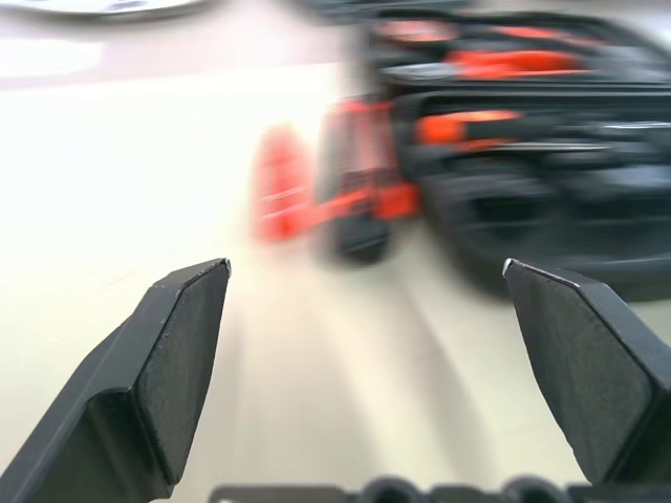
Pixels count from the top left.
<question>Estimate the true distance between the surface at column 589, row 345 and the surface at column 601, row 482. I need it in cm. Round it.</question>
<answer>2 cm.</answer>
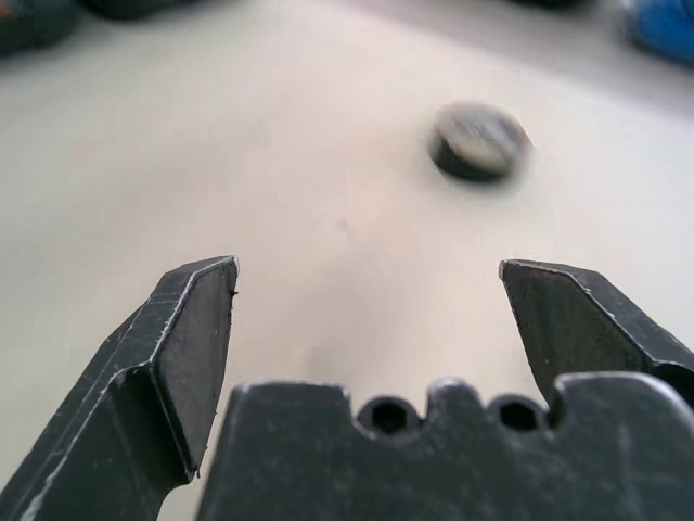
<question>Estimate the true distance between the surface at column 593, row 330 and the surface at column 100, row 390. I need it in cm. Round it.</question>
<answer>7 cm.</answer>
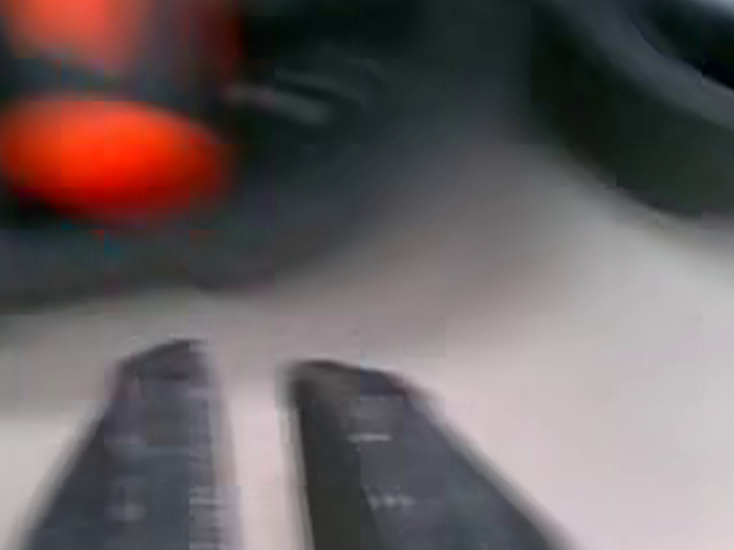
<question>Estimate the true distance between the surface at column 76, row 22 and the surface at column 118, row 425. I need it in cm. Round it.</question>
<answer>7 cm.</answer>
